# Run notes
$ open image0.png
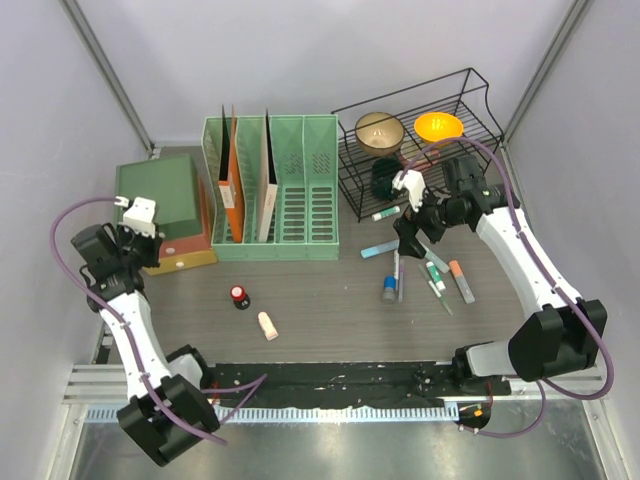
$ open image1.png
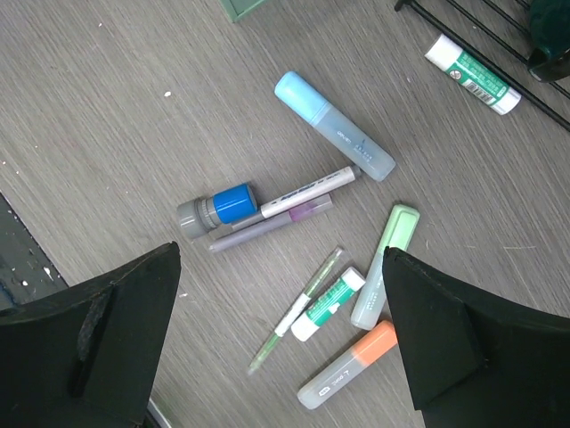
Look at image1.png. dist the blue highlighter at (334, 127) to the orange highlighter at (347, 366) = 8.5 inches
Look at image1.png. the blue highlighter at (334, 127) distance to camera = 11.2 inches
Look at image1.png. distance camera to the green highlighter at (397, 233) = 11.7 inches
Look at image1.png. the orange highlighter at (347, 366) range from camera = 12.7 inches
